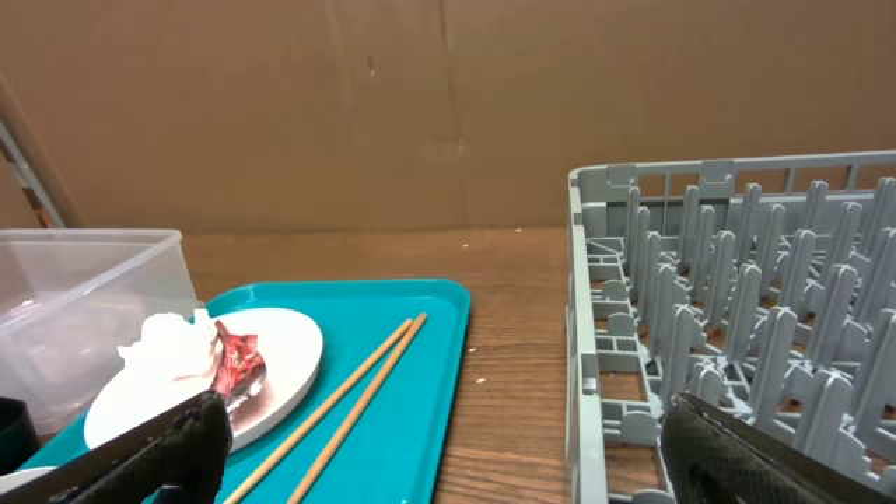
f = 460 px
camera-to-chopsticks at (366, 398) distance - 353mm.
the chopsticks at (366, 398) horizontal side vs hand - Left.
